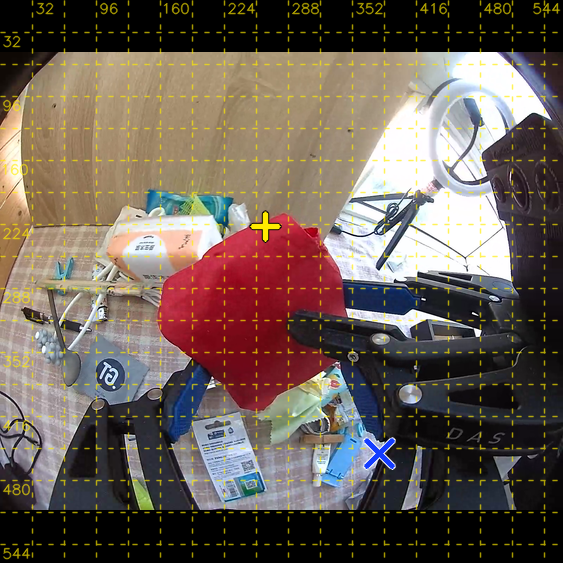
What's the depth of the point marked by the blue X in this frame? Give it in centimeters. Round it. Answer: 23 cm.
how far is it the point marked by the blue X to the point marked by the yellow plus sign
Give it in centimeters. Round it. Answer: 34 cm.
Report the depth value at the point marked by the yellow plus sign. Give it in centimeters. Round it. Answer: 9 cm.
